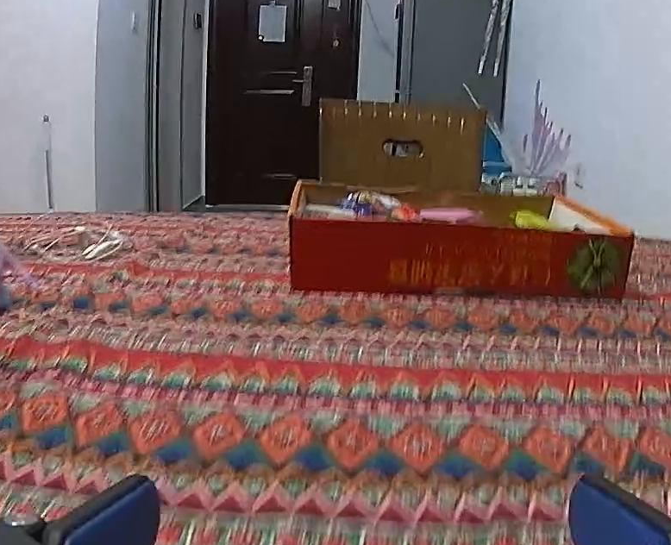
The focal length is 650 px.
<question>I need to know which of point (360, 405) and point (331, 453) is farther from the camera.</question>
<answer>point (360, 405)</answer>
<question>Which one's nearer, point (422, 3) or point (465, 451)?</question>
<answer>point (465, 451)</answer>
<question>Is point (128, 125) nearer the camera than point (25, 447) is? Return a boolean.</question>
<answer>false</answer>
